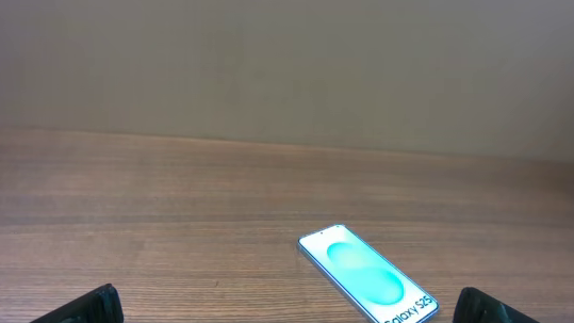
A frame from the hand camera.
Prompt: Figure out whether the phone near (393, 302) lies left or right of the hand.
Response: From what I can see, right.

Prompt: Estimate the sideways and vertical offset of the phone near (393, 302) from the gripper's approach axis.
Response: Shift 9.5 cm to the right and 17.2 cm down.

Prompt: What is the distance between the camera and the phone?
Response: About 32.5 cm.

